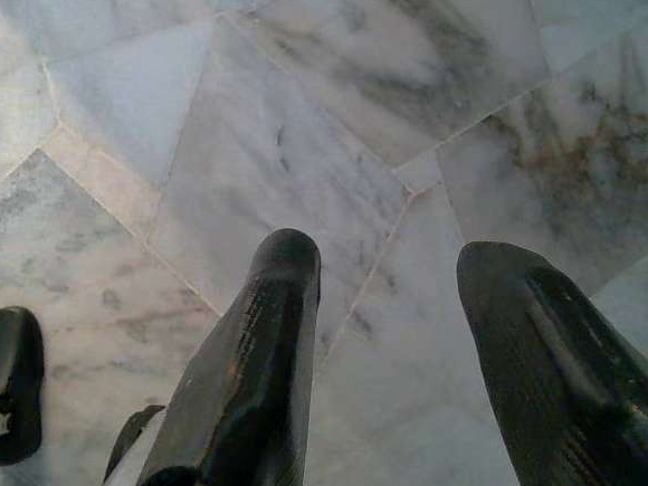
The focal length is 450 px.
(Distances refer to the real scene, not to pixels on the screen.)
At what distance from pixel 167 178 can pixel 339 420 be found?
407 mm

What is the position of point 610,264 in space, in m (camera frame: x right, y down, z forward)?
(0.449, 0.033, 0.697)

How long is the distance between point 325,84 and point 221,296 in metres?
0.34

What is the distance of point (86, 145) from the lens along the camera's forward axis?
60.3cm

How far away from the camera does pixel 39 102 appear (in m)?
0.60

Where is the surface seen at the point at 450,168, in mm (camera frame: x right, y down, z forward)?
(189, -111, 664)

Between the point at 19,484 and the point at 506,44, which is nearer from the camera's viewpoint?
the point at 19,484

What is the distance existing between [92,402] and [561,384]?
65.7 centimetres

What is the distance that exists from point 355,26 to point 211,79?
0.745ft

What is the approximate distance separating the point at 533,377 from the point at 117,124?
2.131ft

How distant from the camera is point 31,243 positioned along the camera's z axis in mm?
594

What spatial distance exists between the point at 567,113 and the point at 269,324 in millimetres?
774

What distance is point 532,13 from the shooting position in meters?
0.70

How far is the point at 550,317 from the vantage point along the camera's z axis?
6.6cm

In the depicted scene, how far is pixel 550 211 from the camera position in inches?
26.97

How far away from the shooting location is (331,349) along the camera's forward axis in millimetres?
627

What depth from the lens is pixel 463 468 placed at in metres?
0.64

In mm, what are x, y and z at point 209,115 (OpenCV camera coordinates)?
(-159, -177, 620)

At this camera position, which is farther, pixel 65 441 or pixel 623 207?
pixel 623 207

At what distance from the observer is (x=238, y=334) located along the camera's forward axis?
0.207ft
